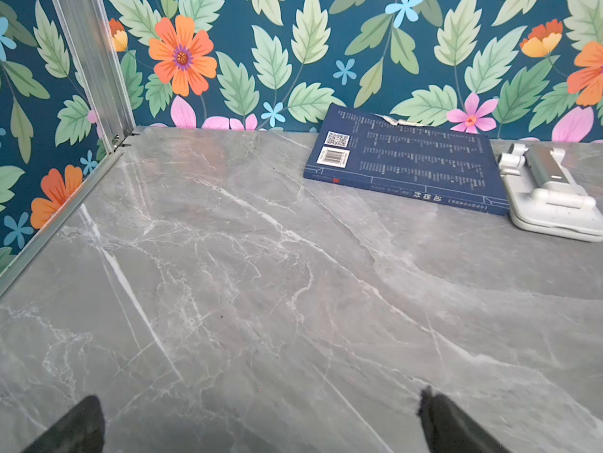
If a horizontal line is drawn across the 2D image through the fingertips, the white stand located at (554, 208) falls above it.
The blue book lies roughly 31.0 cm from the fingertips.
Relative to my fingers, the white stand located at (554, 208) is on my right.
